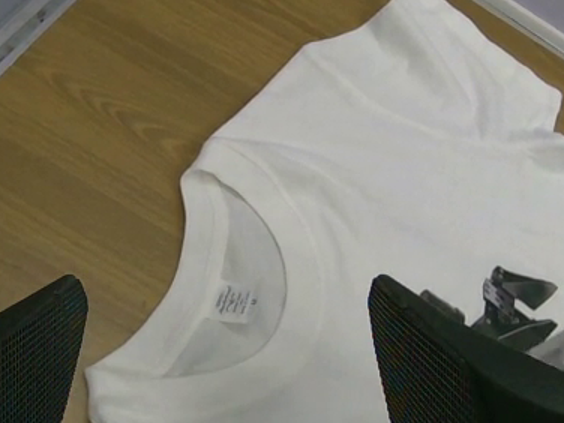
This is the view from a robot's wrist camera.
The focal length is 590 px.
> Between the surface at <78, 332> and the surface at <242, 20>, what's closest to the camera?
Should be the surface at <78, 332>.
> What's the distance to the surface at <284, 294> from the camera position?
Roughly 38.1 cm from the viewpoint.
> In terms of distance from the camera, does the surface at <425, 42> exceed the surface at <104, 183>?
yes
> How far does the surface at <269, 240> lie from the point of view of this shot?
39.4 cm or so.
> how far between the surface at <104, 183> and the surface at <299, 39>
Close to 20.7 cm.
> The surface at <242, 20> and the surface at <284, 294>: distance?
Looks like 22.6 cm.
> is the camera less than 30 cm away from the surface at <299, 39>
no
